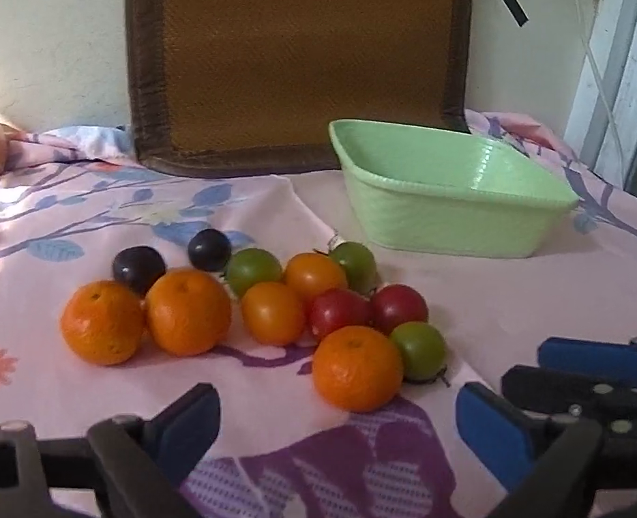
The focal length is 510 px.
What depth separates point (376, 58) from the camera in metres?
0.52

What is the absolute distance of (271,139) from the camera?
50.2 cm

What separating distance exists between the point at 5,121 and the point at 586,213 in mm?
591

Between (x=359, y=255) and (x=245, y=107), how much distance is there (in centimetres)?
28.1

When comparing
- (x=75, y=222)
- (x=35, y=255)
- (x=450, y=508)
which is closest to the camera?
(x=450, y=508)

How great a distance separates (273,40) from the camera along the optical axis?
473 millimetres

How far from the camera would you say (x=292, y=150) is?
1.592ft

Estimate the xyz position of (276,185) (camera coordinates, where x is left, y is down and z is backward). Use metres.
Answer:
(0.033, -0.058, -0.398)

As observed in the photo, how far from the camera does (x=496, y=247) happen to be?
1.112ft

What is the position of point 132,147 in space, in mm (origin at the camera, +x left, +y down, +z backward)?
(177, -106, -453)

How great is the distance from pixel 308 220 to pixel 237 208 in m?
0.05

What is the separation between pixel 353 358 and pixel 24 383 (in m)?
0.14

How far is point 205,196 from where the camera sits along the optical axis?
1.268ft

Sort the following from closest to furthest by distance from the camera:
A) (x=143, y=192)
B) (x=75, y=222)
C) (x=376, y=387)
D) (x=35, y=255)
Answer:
1. (x=376, y=387)
2. (x=35, y=255)
3. (x=75, y=222)
4. (x=143, y=192)

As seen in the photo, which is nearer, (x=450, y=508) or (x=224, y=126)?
(x=450, y=508)

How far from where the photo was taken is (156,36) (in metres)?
0.43

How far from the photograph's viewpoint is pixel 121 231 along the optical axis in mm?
312

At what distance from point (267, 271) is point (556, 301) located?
188 millimetres

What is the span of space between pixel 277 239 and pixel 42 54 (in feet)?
1.01

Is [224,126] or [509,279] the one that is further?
[224,126]

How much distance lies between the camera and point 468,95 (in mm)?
619

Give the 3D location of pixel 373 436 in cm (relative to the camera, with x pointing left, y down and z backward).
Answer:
(-2.2, 7.1, -19.6)

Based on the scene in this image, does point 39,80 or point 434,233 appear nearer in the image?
point 434,233
